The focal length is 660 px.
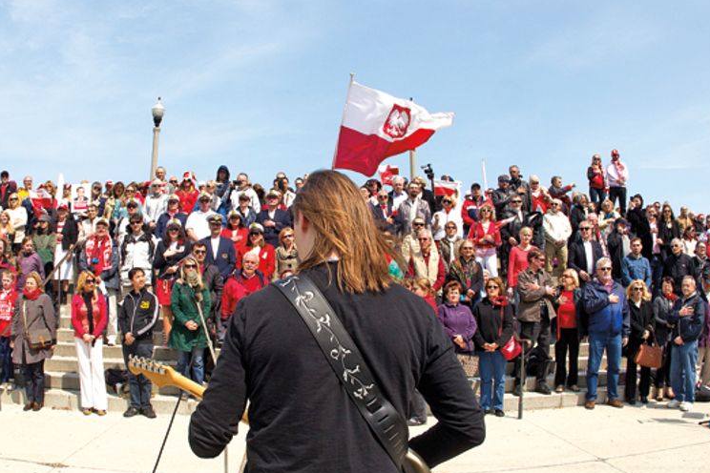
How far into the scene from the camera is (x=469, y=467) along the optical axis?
6.42 m

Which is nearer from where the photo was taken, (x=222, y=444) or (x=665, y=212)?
(x=222, y=444)

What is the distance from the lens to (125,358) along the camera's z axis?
891 cm

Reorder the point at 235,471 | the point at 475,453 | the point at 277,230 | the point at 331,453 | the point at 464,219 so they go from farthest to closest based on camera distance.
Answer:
1. the point at 464,219
2. the point at 277,230
3. the point at 475,453
4. the point at 235,471
5. the point at 331,453

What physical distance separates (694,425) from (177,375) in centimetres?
744

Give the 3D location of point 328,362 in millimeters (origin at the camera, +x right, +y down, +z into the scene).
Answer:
(-69, 326, 1700)

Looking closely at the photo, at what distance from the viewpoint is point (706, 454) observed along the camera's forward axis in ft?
22.8

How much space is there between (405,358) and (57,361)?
30.3ft

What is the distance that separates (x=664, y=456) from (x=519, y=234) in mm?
5258

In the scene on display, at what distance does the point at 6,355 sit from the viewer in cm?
920

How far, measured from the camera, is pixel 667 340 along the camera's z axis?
950 centimetres

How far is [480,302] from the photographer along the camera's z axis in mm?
8977

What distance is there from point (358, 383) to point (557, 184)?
43.4ft

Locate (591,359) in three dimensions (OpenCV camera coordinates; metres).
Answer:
(3.24, 1.69, 9.31)

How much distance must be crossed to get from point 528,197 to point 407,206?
2881 mm

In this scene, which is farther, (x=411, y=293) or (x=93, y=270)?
(x=93, y=270)

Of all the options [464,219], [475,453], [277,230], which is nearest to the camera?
[475,453]

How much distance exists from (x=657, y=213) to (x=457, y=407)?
12892 mm

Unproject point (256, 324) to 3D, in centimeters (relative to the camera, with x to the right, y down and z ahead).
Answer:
(-26, 23, 171)

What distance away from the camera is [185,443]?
7.00 metres

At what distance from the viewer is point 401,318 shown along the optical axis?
70.7 inches

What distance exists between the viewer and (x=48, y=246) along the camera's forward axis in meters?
11.7

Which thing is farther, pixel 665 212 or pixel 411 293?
pixel 665 212
